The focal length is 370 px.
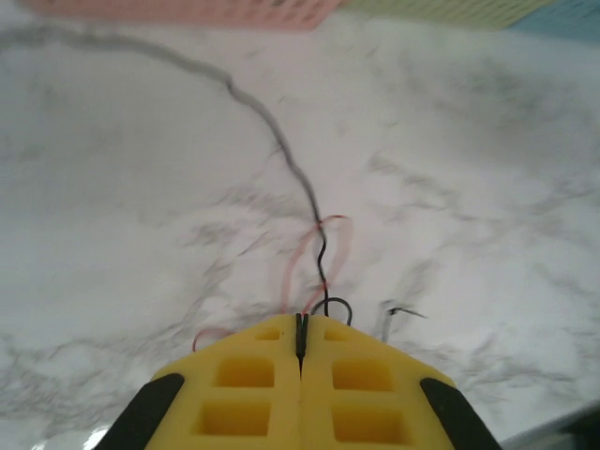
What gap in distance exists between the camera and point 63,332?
0.694 ft

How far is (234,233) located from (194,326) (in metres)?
0.07

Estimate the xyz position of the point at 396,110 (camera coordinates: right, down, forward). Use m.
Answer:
(0.085, -0.099, 0.317)

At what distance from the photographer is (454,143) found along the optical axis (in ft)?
1.12

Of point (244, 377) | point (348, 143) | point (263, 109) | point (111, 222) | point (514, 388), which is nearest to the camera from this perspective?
point (244, 377)

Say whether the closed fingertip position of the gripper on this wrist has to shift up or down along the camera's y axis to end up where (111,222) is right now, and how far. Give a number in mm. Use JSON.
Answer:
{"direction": "up", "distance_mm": 31}

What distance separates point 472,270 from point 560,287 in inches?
5.01

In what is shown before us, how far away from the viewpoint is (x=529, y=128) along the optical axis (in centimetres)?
38.3

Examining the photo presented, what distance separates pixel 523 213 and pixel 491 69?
0.15m

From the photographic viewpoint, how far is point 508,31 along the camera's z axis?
382 millimetres

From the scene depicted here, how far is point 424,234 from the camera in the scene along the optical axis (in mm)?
318

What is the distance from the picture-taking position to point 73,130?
22.2cm

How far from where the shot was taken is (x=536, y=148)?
385 mm

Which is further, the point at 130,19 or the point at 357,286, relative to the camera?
the point at 357,286

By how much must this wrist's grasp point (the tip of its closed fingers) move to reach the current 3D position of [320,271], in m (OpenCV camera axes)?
(0.015, 0.006, 0.182)

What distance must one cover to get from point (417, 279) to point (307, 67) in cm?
19.7

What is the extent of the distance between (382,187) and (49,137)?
0.24 metres

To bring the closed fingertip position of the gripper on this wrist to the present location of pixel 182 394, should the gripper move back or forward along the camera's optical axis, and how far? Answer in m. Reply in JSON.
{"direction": "back", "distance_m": 0.035}

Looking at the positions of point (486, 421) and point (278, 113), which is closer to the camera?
point (278, 113)

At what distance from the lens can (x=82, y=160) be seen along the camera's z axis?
22.3cm

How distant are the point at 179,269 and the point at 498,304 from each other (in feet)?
0.96

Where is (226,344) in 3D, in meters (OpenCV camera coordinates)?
(-0.015, 0.025, 0.076)

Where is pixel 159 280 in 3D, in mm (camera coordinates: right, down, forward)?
(-89, 36, 234)

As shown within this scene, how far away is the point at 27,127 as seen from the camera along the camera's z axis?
0.698ft

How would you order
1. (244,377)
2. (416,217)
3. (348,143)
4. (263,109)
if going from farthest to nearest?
(416,217), (348,143), (263,109), (244,377)

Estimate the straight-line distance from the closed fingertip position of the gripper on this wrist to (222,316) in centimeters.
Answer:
16.4

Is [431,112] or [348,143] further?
[431,112]
